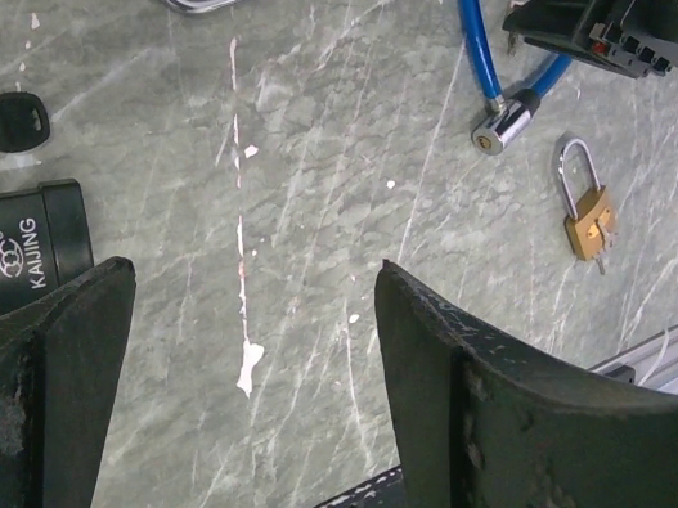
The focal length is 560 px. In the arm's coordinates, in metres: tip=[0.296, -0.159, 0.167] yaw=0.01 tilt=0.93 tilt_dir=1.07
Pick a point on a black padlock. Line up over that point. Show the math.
Black padlock: at (26, 226)
Where the gripper would land: (97, 207)
Offset right in the image ≈ -0.037 m
Offset up in the image ≈ -0.004 m
Image right, in the arm's axes = (cos(yaw), sin(yaw)) = (cos(0.01), sin(0.01)) = (1.000, 0.010)
Image up, in the arm's axes = (-sin(yaw), cos(yaw)) = (-0.010, 1.000)
Move = offset right × image right + offset up × image up = -0.037 × (1.000, 0.010) + (-0.004) × (-0.010, 1.000) = (-0.037, -0.004) m
Target = tip + move = (0.296, -0.159) + (-0.037, -0.004) = (0.259, -0.163) m
Distance to move = √((-0.037)² + (-0.004)²) = 0.037 m
Lined up to begin with (within 0.02 m)? 0.037 ≥ 0.02, so no
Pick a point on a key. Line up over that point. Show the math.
Key: at (10, 126)
Where the gripper would land: (97, 207)
Offset right in the image ≈ -0.040 m
Offset up in the image ≈ 0.039 m
Image right, in the arm's axes = (cos(yaw), sin(yaw)) = (cos(0.01), sin(0.01)) = (1.000, 0.010)
Image up, in the arm's axes = (-sin(yaw), cos(yaw)) = (-0.010, 1.000)
Move = offset right × image right + offset up × image up = -0.040 × (1.000, 0.010) + 0.039 × (-0.010, 1.000) = (-0.040, 0.039) m
Target = tip + move = (0.296, -0.159) + (-0.040, 0.039) = (0.256, -0.120) m
Distance to move = √((-0.040)² + 0.039²) = 0.056 m
Lined up to begin with (within 0.02 m)? 0.056 ≥ 0.02, so no
